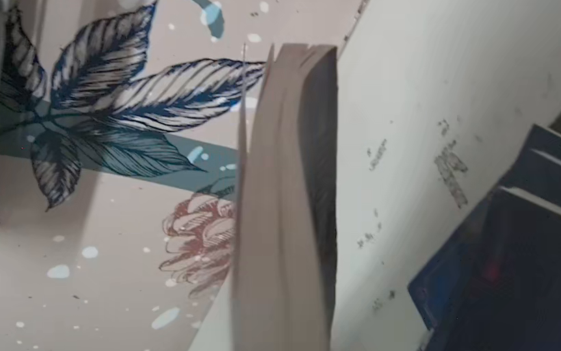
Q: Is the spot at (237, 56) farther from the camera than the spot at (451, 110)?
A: yes
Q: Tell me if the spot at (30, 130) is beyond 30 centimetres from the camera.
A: yes
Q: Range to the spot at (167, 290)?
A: 80.9 centimetres
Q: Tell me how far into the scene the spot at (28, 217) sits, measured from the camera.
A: 65.8 centimetres
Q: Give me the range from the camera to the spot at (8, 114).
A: 54.9 centimetres
